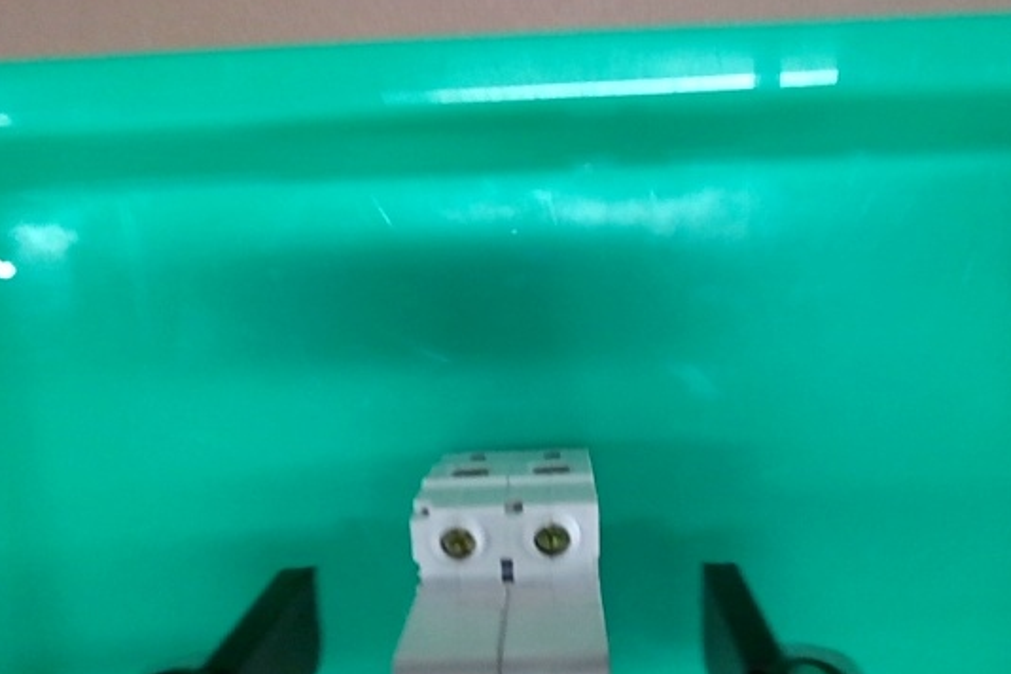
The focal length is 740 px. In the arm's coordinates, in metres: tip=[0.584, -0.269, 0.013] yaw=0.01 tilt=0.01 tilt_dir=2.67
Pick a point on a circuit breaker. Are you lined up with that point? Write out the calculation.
Circuit breaker: pixel (502, 608)
Going straight down, the gripper lands at: (509, 585)
Offset right in the picture: about 0.001 m
Offset up in the picture: about 0.010 m (measured in the arm's xy plane; from this camera angle, the point appears below the landing spot)
Picture right, in the arm's axes = (cos(yaw), sin(yaw)) = (cos(0.01), sin(0.01)) = (1.000, 0.010)
Picture up, in the arm's axes = (-sin(yaw), cos(yaw)) = (-0.010, 1.000)
Move = offset right * picture right + offset up * picture up = 0.001 * (1.000, 0.010) + 0.010 * (-0.010, 1.000) = (0.001, 0.010) m
Goal = tip + move = (0.584, -0.269) + (0.001, 0.010) = (0.585, -0.259) m
Length of the move = sqrt(0.001^2 + 0.010^2) = 0.010 m
Lined up (within 0.02 m)? 0.010 < 0.02, so yes
